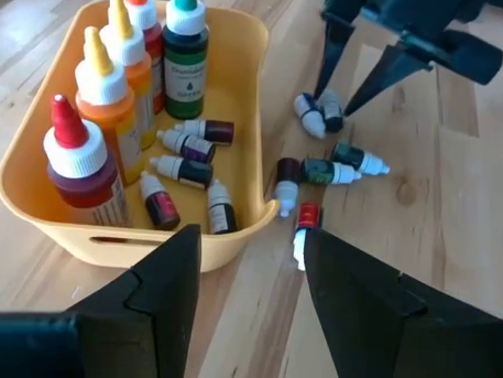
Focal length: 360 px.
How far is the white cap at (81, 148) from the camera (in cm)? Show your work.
Real size: about 2.6 cm
Edge pixels: (48, 157), (104, 143)
Apparent size = sqrt((104 - 48)^2 + (157 - 143)^2) = 58 px
Distance = focal length * real size / apparent size = 360 * 2.6 / 58 = 16.1 cm
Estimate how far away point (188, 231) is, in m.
0.099
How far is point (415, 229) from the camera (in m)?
0.281
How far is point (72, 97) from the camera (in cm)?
23.3
